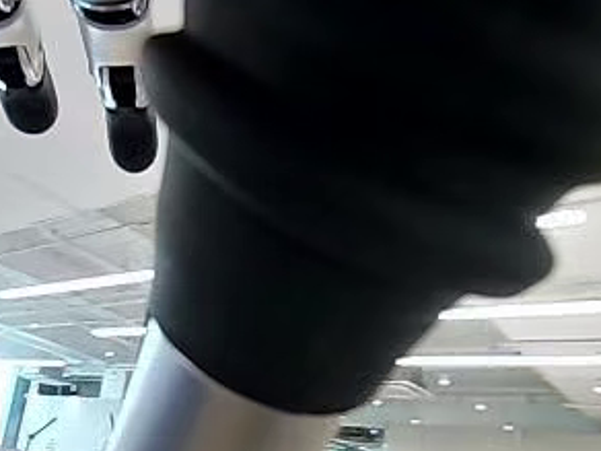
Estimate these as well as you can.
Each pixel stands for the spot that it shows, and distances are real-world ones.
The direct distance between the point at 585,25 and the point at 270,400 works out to 3.7 cm.
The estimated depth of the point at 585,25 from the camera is 5.1 cm.
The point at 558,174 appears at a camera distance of 5.7 cm.
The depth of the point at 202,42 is 5.4 cm.
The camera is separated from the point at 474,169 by 5.3 cm.
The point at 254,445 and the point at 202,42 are 3.7 cm apart.
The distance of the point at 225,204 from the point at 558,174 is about 2.6 cm.
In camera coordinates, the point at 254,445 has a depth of 6.1 cm.
